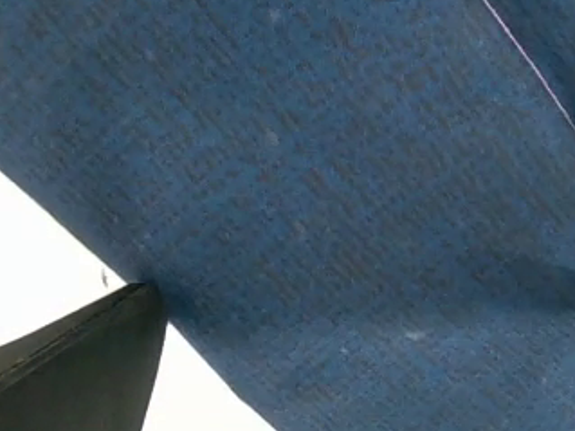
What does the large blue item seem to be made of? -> Woven fabric, like denim
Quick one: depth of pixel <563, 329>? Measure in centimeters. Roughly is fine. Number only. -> 15
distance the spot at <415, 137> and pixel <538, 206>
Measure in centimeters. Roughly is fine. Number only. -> 3
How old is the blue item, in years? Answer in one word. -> Unknown
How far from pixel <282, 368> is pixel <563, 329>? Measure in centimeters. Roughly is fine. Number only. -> 6
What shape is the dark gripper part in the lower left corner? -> It is a wedge that narrows to a blunt tip.
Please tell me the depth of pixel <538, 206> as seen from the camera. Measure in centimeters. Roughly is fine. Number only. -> 14
